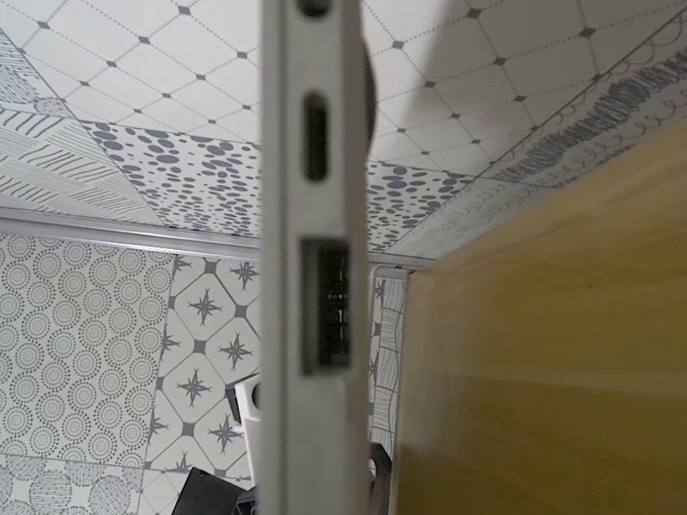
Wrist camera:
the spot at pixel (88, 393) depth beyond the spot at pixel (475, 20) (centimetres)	51.0
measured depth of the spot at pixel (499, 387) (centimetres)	20.3
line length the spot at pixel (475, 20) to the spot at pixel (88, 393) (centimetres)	74.0
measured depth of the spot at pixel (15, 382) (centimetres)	76.1
